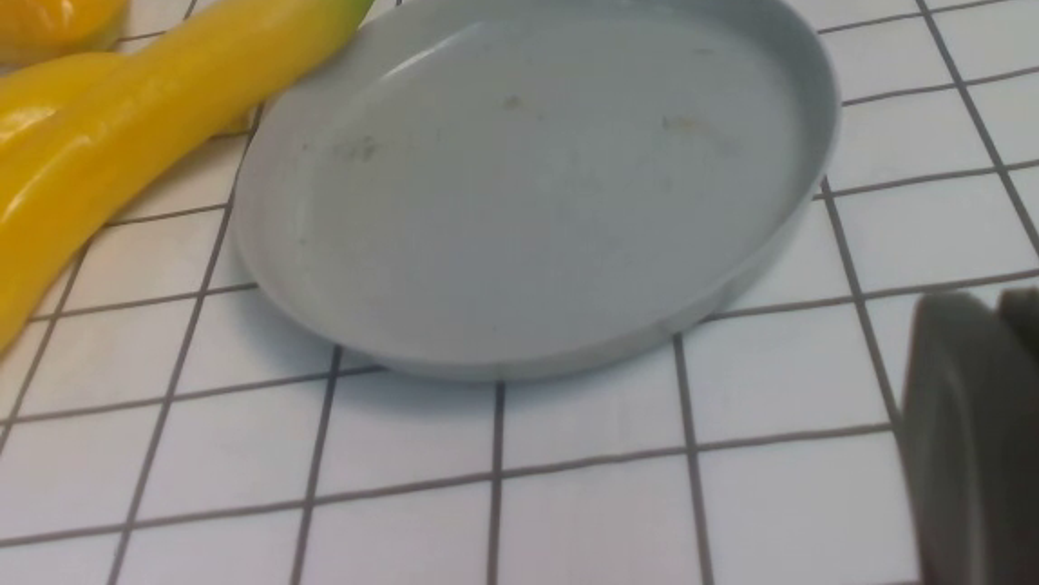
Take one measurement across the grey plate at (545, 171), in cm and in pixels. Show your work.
Actual size ≈ 17.9 cm
Edge pixels: (233, 237), (839, 103)
Size in the image = √((839 - 233)² + (237 - 103)²) = 621 px
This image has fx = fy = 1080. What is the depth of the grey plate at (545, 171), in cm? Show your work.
Depth = focal length · actual size / size in the image = 1080 · 17.9 / 621 = 31.1 cm
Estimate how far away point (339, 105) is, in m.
0.38
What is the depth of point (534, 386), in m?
0.28
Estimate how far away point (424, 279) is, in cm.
31.2
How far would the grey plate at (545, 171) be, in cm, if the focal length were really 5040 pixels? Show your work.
Depth = focal length · actual size / size in the image = 5040 · 17.9 / 621 = 145.3 cm
